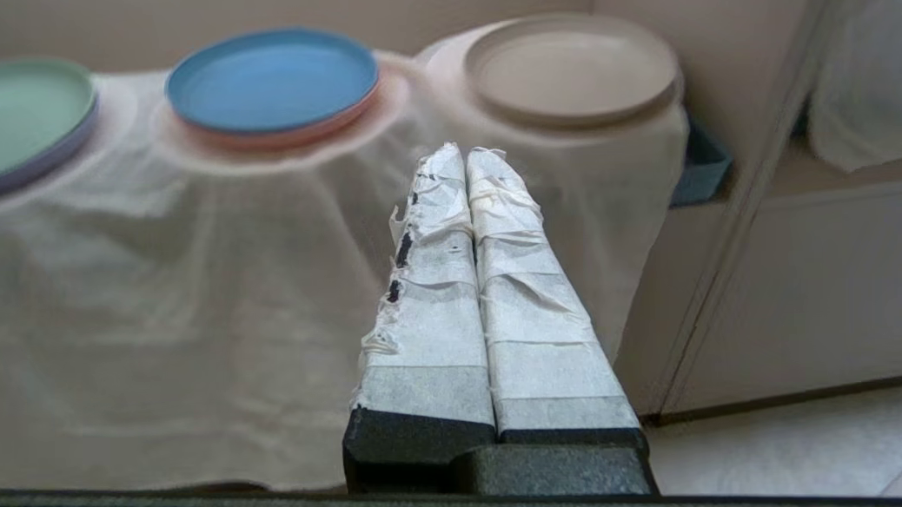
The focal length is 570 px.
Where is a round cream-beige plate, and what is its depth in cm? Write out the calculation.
Pixel: (573, 69)
Endpoints: (467, 70), (678, 70)
Size in the image = 678 − 467 = 211 px
Actual size ≈ 19.6 cm
Distance from the camera = focal length × actual size ÷ size in the image = 570 × 19.6 ÷ 211 = 52.9 cm
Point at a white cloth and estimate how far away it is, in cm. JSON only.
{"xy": [892, 91], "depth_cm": 55.1}
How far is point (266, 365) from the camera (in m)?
0.440
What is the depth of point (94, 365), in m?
0.416
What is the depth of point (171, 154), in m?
0.460
